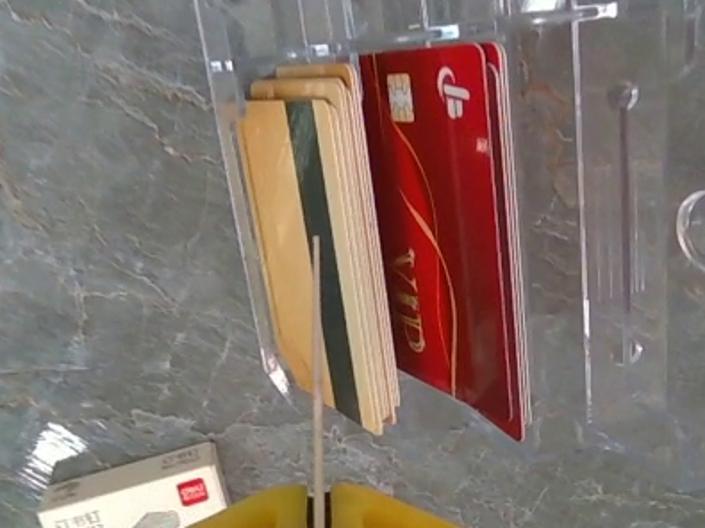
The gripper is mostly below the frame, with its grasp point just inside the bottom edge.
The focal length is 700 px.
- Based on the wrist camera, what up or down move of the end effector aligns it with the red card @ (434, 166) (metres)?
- 0.023 metres up
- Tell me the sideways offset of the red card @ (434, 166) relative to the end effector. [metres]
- 0.024 metres to the right
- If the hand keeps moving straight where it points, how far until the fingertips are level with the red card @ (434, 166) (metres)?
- 0.081 metres
